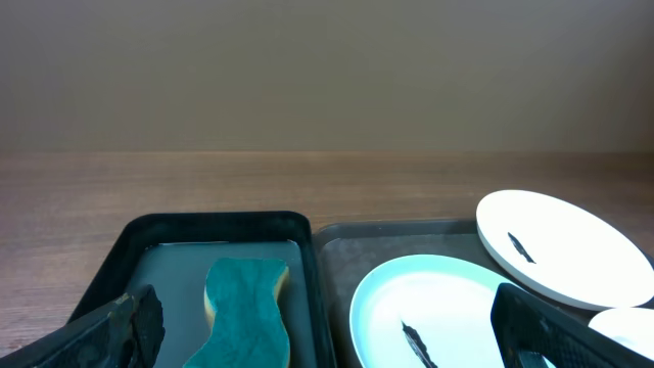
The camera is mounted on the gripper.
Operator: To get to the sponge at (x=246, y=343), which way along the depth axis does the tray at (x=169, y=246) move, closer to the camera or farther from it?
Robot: closer
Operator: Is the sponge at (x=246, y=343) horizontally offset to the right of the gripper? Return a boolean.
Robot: false
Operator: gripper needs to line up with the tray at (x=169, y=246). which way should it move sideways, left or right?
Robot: left
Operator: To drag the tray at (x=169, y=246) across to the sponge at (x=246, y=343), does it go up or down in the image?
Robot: down
